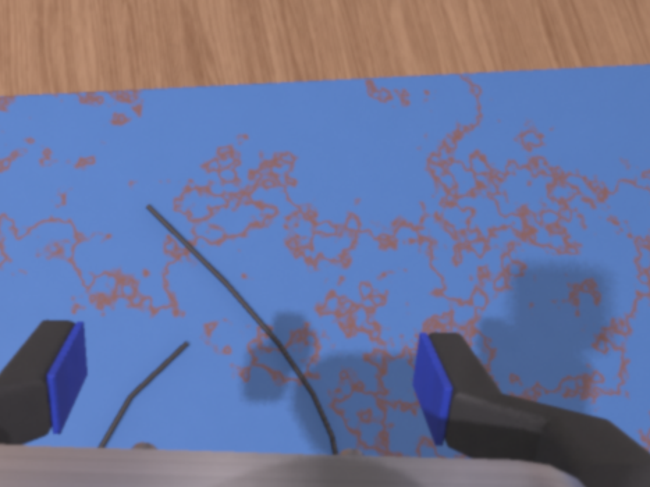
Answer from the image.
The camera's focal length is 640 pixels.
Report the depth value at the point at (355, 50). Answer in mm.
1335mm
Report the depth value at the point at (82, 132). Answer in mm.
347mm
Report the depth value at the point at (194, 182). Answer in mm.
357mm
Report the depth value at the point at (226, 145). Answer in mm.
369mm
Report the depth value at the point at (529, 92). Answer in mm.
440mm
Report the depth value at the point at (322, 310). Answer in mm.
356mm
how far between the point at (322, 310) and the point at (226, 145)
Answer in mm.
110mm
